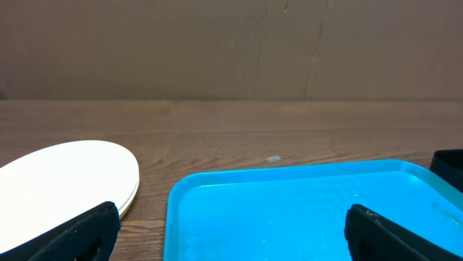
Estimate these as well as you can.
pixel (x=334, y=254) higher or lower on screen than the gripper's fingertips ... lower
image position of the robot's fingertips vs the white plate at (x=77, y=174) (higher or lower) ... lower
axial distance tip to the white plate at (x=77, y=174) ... 21cm
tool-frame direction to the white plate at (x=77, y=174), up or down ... down
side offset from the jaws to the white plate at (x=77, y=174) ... left 23cm
